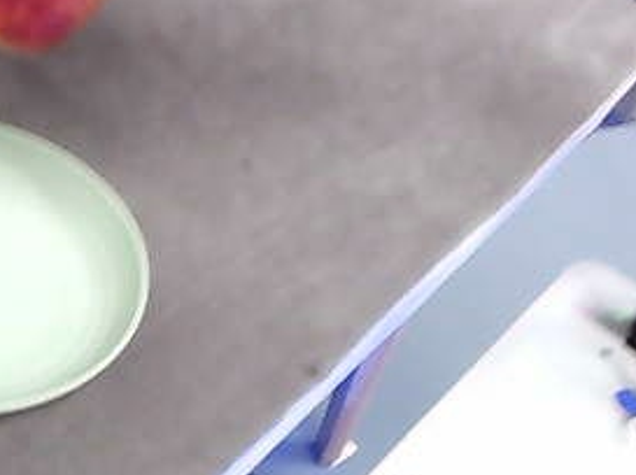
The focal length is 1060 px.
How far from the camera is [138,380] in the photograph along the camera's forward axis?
52.0cm

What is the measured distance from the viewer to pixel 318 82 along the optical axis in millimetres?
755

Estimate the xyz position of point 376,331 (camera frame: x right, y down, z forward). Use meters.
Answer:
(0.033, 0.054, 0.613)

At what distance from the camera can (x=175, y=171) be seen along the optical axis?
639 mm

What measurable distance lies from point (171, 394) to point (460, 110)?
364 millimetres

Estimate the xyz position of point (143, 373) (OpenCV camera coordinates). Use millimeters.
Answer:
(-87, 69, 523)

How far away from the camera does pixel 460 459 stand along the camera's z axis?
22.10 inches

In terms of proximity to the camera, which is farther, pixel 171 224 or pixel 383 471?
pixel 171 224

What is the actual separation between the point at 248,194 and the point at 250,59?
140 millimetres

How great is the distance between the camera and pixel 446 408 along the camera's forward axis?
0.583m

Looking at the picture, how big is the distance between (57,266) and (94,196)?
4.8cm

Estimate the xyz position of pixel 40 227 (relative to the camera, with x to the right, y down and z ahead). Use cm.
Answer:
(-14.9, -0.6, 55.8)

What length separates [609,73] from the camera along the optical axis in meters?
0.905

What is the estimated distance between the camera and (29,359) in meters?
0.496

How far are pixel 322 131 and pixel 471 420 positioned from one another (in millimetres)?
231

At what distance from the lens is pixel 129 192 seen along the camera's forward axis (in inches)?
24.12

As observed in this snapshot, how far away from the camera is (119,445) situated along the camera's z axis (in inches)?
19.24

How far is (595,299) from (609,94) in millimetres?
251

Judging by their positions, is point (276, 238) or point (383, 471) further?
point (276, 238)

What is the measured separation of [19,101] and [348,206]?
0.698 feet
